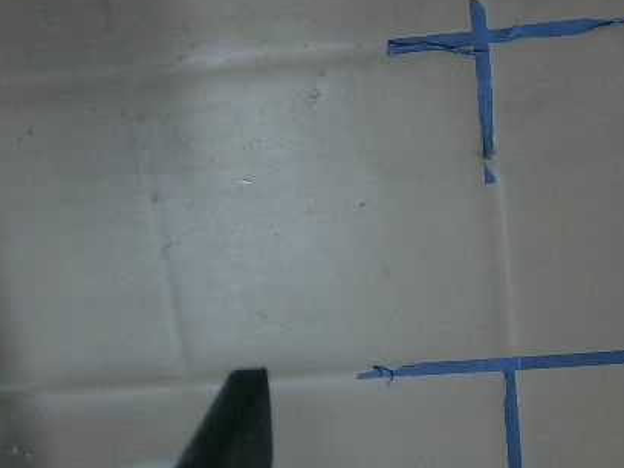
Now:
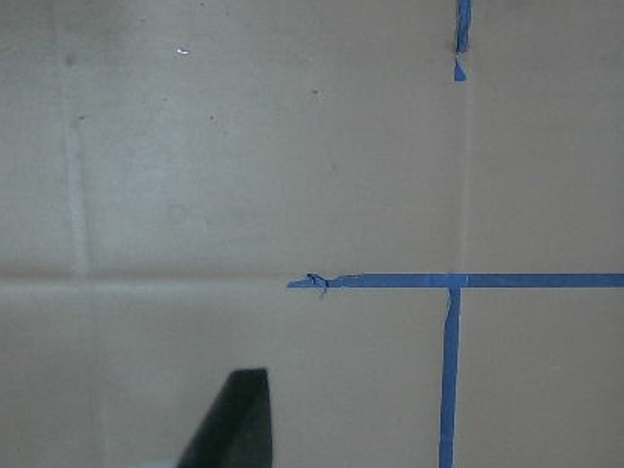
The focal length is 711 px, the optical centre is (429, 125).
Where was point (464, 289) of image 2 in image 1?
[518, 372]
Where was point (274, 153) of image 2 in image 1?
[332, 261]
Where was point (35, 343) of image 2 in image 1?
[149, 439]
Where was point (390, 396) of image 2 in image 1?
out of view
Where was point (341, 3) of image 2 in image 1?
[376, 126]
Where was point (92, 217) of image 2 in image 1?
[185, 328]
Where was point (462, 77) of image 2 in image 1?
[492, 179]
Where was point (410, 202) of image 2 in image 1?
[458, 295]
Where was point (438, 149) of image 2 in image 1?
[478, 245]
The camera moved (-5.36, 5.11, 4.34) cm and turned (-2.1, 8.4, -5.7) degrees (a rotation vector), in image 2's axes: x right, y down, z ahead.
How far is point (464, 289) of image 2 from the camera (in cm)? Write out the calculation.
Same point in image 1: (518, 372)
Lens distortion: small
Without the rotation = (518, 372) rotated by (2.1, -8.4, 5.7) degrees = (390, 344)
Parallax in x = 390 − 464 = -74 px
Pixels from centre = 390 − 429 = -39 px
Depth = (focal length × move right − pixels from centre × move ahead) / parallax = (711 × (-5.36) − (-39) × 4.34) / (-74) = (-3810.96 − (-169.26)) / (-74) = -3641.7 / (-74) = 49.2 cm
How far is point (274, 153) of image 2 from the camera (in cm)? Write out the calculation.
Same point in image 1: (332, 261)
Lens distortion: small
Without the rotation = (332, 261) rotated by (2.1, -8.4, 5.7) degrees = (212, 222)
Parallax in y = 222 − 153 = 69 px
Pixels from centre = 222 − 125 = 97 px
Depth = (focal length × move down − pixels from centre × move ahead) / parallax = (711 × 5.11 − 97 × 4.34) / 69 = (3633.21 − 420.98) / 69 = 3212.23 / 69 = 46.6 cm
